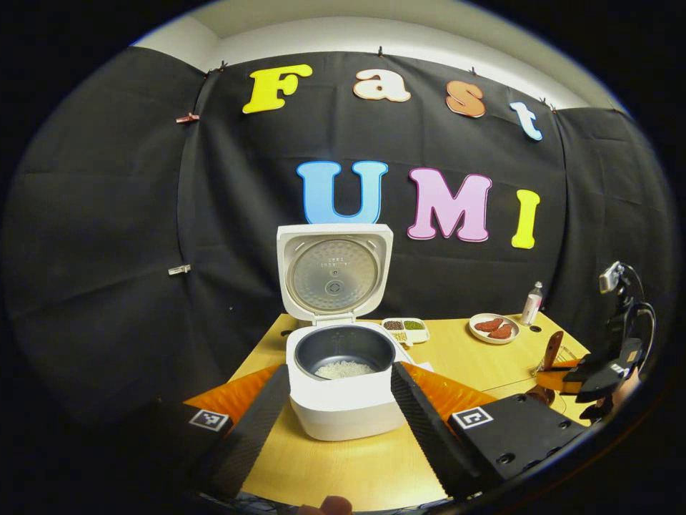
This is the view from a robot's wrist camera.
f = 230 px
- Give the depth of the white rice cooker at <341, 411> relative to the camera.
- about 0.24 metres
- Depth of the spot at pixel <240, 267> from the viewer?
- about 0.84 metres
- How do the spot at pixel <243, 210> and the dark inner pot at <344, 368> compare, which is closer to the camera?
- the dark inner pot at <344, 368>
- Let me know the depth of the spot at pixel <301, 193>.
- about 0.78 metres
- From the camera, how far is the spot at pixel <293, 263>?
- about 0.45 metres
